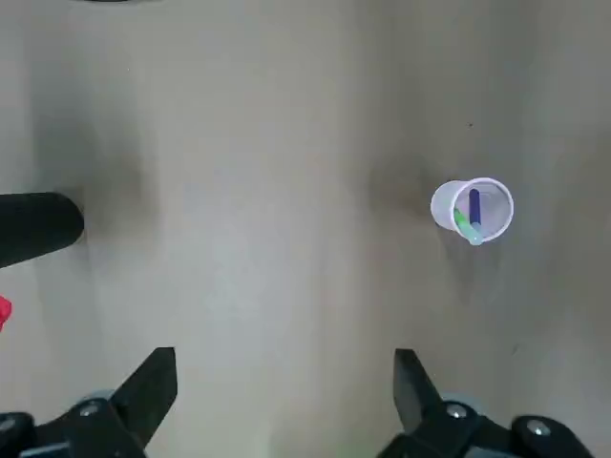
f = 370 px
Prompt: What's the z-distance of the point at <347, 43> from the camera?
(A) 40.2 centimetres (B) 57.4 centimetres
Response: B

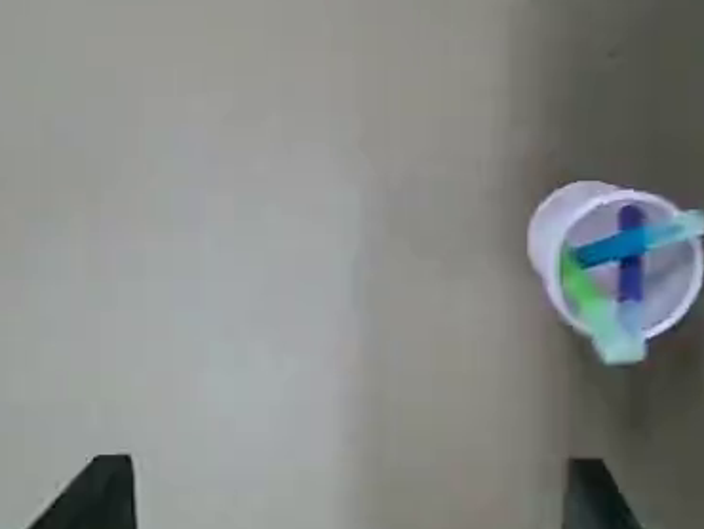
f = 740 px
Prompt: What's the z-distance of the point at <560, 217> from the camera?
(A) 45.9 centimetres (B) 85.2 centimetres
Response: A

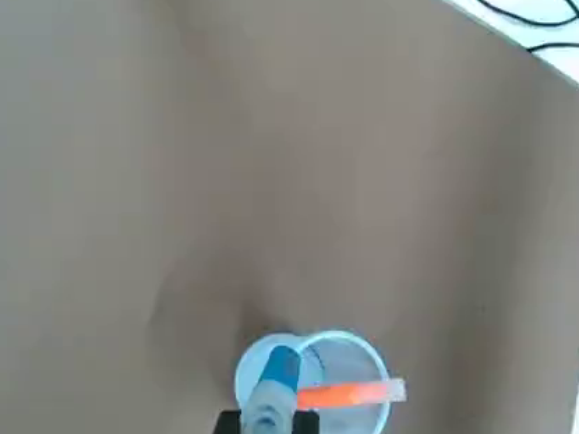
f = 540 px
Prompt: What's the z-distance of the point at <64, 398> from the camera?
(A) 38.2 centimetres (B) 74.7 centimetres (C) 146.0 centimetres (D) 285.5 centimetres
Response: A

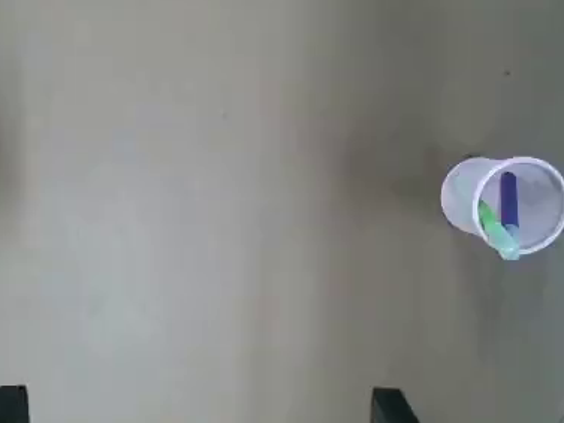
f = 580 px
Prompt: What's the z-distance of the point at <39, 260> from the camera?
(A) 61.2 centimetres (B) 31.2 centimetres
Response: A

